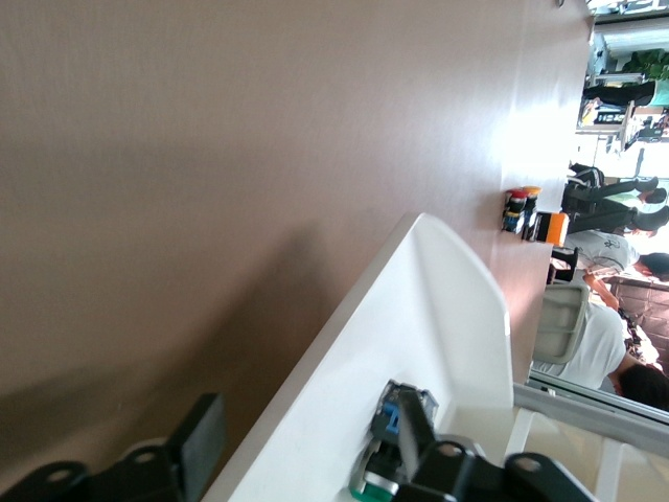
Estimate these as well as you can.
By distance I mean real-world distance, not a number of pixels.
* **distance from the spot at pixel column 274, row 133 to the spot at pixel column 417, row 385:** 216 millimeters
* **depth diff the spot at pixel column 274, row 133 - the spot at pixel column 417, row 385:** -62 millimeters
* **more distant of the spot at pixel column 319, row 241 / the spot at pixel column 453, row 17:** the spot at pixel column 453, row 17
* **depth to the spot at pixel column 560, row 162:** 1210 millimeters
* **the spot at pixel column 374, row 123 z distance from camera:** 348 millimeters
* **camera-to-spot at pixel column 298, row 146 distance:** 276 millimeters
